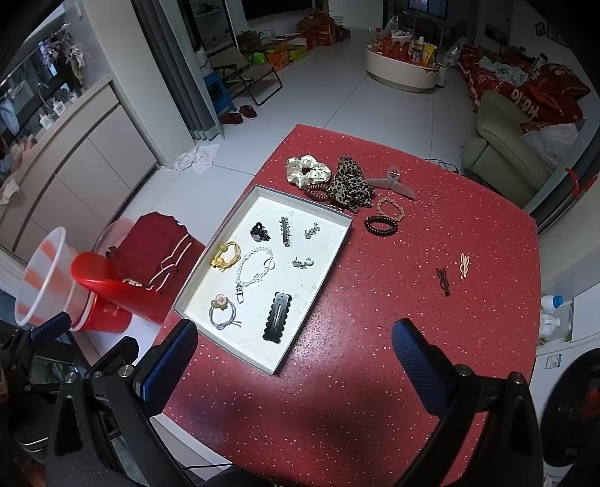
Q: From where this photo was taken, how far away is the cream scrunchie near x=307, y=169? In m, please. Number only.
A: 0.479
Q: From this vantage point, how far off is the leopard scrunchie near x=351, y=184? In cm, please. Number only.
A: 42.0
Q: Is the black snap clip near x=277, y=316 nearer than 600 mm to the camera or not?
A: Yes.
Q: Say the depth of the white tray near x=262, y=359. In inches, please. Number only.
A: 13.2
